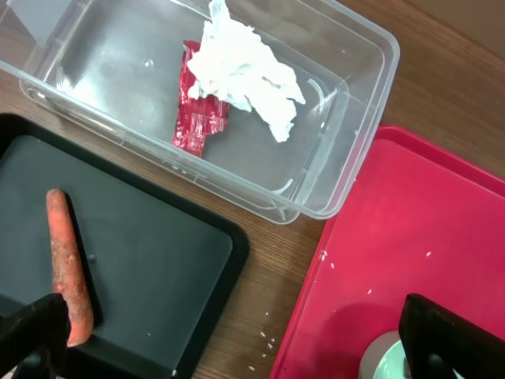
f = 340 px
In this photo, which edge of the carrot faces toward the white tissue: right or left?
Right
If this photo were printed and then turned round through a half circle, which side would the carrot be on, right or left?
Right
